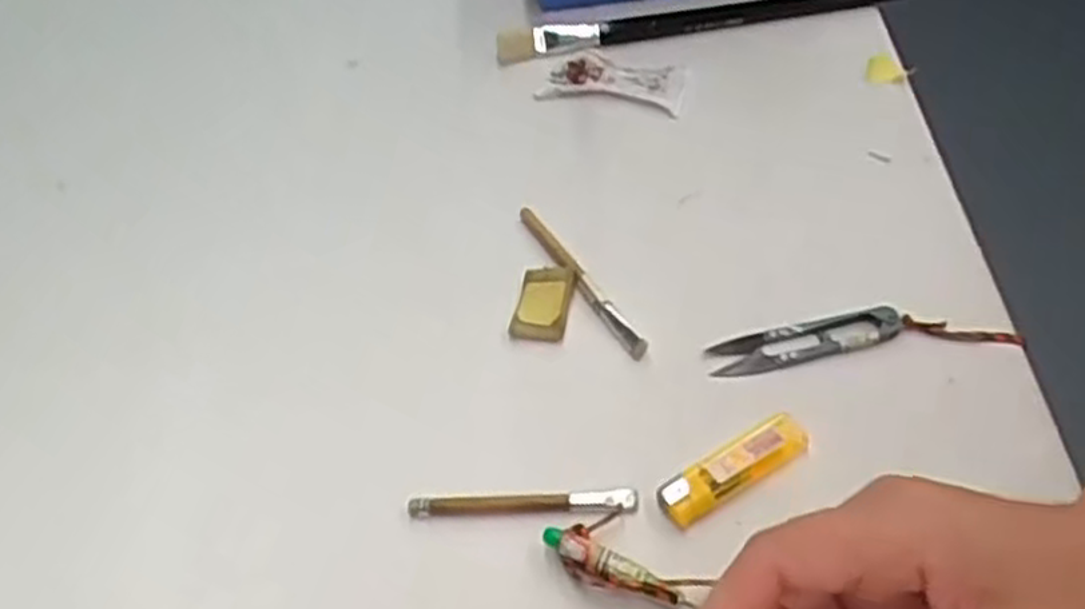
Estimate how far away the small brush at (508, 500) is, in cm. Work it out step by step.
Edges: (405, 505), (638, 499)
Physical span across the view ~ 11.4 cm
Apparent span = sqrt((638 - 405)**2 + (505 - 499)**2) = 233 px
Focal length ~ 950 px
Distance from the camera = focal length * physical span / apparent span = 950 * 11.4 / 233 = 46.5 cm
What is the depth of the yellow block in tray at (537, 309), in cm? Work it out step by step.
Edges: (551, 266), (535, 341)
Physical span across the view ~ 4.3 cm
Apparent span = sqrt((551 - 535)**2 + (341 - 266)**2) = 77 px
Distance from the camera = focal length * physical span / apparent span = 950 * 4.3 / 77 = 53.1 cm
